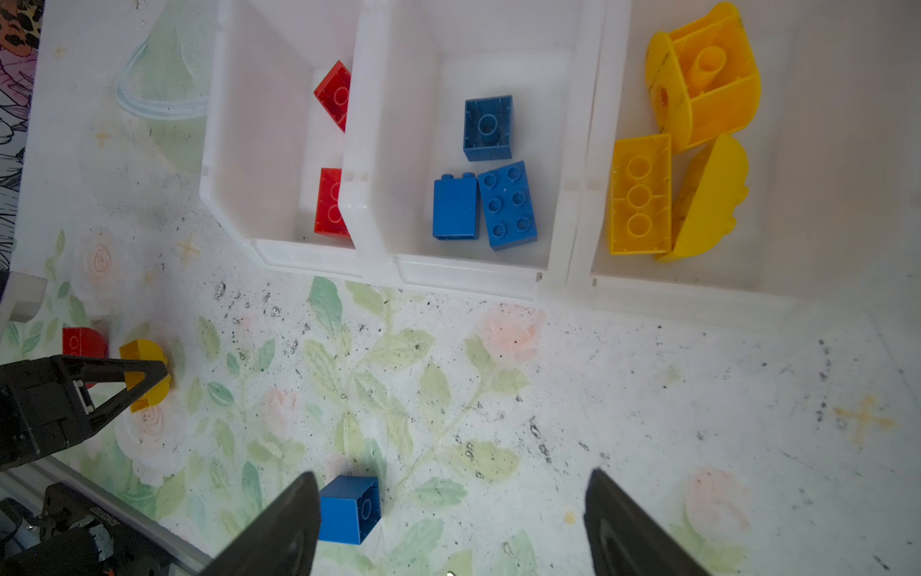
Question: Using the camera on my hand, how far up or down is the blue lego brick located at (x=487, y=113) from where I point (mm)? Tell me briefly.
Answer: 97 millimeters up in the wrist view.

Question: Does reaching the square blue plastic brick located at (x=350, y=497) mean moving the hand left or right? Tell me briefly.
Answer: Left, that's it.

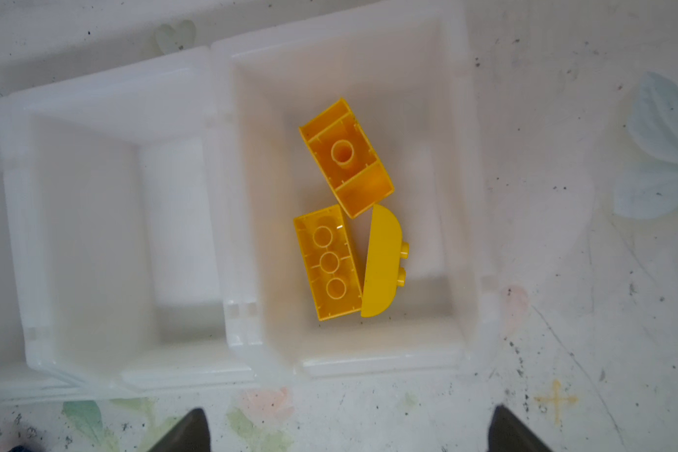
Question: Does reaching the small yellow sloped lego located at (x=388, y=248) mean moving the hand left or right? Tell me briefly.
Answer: Right, that's it.

